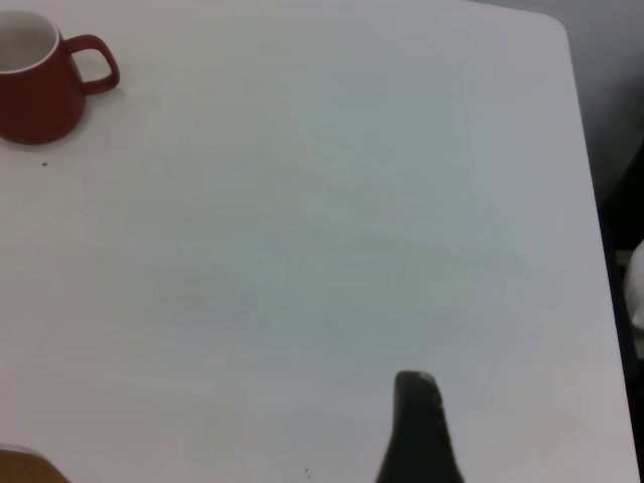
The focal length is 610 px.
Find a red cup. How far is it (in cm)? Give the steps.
Pixel: (43, 90)
Opposite edges: (59, 32), (59, 137)
Size in the image = 137 − 32 = 105 px
True size ≈ 8.9 cm
Depth = focal length × true size ÷ size in the image = 610 × 8.9 ÷ 105 = 51.7 cm
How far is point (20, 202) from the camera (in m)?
0.518
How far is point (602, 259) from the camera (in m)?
0.545
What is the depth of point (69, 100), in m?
0.529
